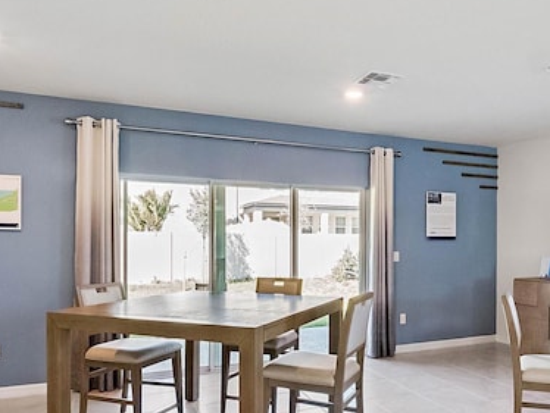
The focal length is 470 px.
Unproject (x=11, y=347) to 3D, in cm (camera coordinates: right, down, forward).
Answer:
(-209, 115, 394)

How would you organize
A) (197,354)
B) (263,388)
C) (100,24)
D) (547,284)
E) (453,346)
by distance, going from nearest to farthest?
(263,388), (100,24), (197,354), (547,284), (453,346)

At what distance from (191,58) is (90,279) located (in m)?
1.98

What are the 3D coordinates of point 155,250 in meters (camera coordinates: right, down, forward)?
(-1.09, 0.42, 4.50)

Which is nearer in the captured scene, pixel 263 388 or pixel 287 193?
pixel 263 388

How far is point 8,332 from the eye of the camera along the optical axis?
3956 millimetres

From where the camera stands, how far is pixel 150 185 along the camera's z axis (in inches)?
179

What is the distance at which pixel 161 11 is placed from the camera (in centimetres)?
270

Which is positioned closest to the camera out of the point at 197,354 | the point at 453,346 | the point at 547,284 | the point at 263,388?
the point at 263,388

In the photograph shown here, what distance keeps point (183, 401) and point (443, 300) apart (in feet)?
11.1

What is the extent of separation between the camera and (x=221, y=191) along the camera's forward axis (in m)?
4.72

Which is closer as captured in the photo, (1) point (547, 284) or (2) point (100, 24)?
(2) point (100, 24)

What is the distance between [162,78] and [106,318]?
1974 millimetres

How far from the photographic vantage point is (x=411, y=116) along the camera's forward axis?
14.8 feet

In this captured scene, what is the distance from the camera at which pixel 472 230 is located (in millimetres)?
5610

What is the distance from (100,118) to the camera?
433 centimetres

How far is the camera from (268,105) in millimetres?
4315

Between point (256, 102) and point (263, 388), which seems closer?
point (263, 388)

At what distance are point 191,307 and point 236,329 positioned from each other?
0.75 meters

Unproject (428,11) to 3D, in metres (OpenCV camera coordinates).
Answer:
(0.81, -1.01, 2.52)

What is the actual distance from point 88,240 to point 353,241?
2.65 m

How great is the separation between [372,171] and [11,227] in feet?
11.0

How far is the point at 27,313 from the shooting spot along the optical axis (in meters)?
4.02
